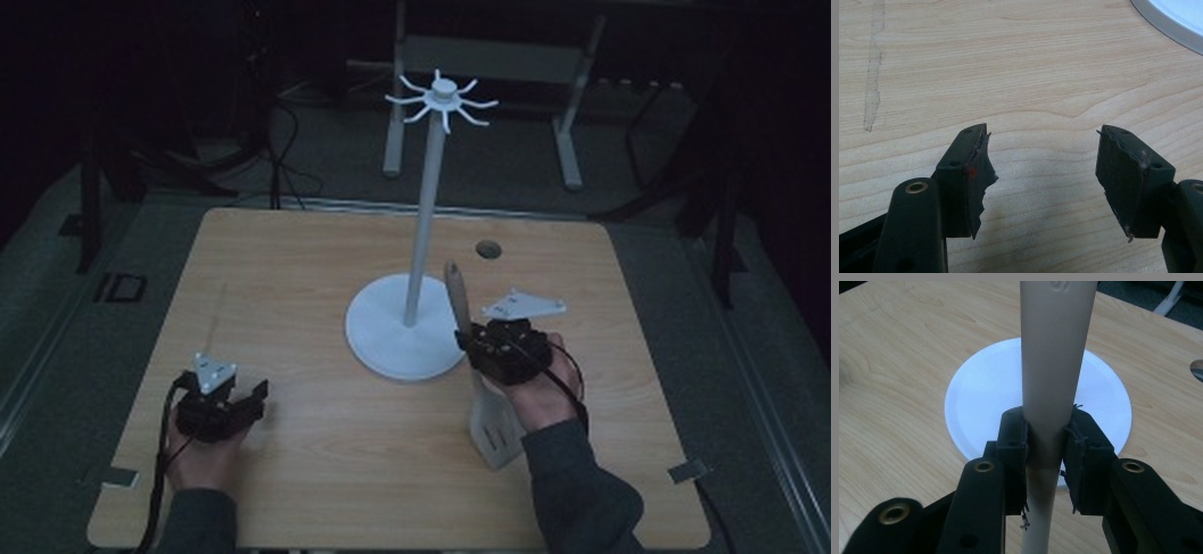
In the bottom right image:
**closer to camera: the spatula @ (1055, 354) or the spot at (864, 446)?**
The spatula @ (1055, 354) is closest.

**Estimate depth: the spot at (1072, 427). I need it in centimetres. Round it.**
About 9 centimetres.

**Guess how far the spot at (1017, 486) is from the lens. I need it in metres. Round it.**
I'd say 0.08 metres.

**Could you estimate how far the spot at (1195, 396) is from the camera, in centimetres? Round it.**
Its depth is about 30 centimetres.

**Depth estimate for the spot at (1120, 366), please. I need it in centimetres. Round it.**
33 centimetres from the camera.

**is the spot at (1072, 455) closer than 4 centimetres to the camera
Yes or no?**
No

